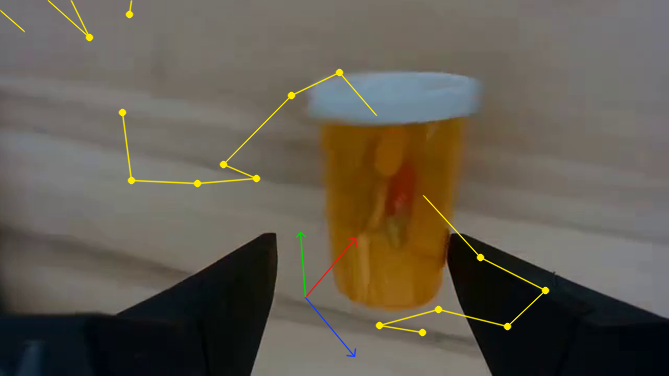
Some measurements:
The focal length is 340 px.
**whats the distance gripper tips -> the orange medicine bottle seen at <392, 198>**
~1.8 cm

